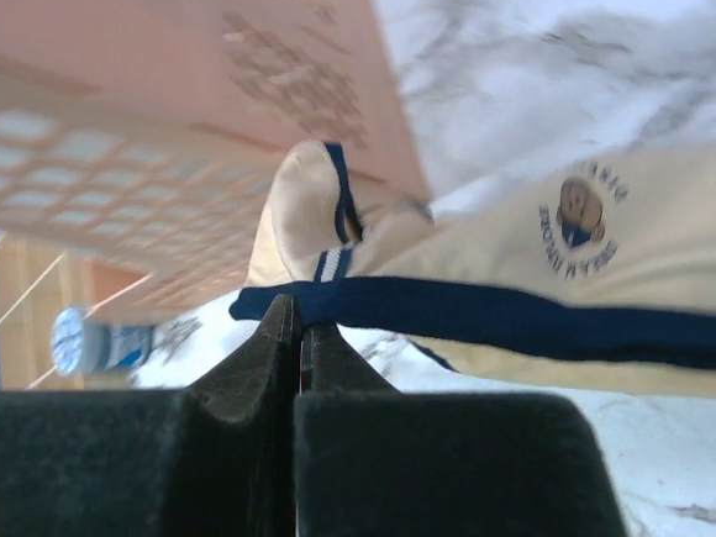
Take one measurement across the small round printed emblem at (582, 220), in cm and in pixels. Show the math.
Physical span ≈ 3.1 cm
Edge pixels: (558, 199), (617, 249)
Span in the image = √((617 - 558)² + (249 - 199)²) = 77 px
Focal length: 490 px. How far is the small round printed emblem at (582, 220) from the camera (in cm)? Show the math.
Distance from the camera = focal length · physical span / span in the image = 490 · 3.1 / 77 = 19.7 cm
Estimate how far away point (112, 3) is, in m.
0.148
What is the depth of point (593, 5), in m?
0.237
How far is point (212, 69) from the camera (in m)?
0.176
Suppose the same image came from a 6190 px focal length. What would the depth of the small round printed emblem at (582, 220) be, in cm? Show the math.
Distance from the camera = focal length · physical span / span in the image = 6190 · 3.1 / 77 = 249.2 cm
